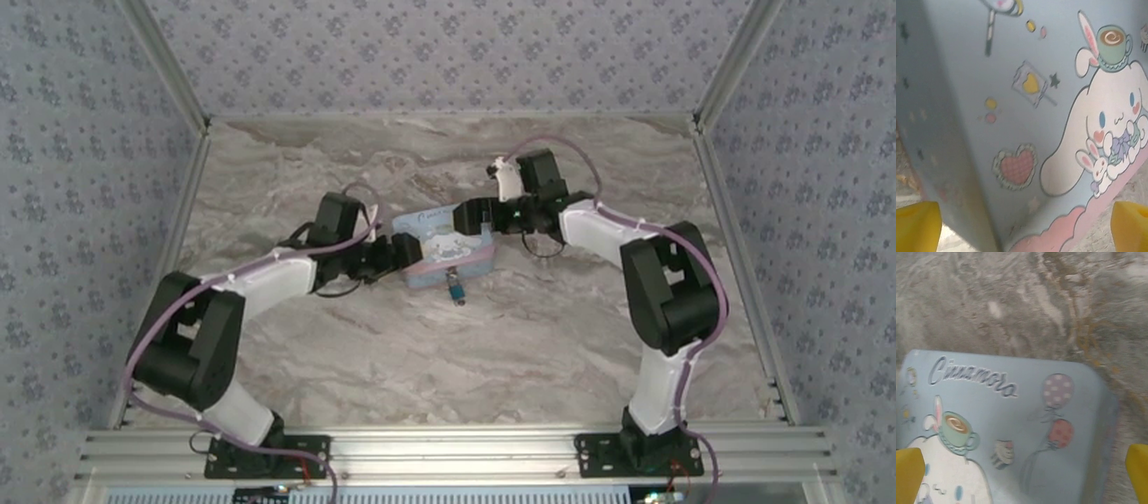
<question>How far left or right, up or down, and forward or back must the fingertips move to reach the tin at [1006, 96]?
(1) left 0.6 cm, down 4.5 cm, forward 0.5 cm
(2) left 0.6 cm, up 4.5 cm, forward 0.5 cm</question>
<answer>(2) left 0.6 cm, up 4.5 cm, forward 0.5 cm</answer>
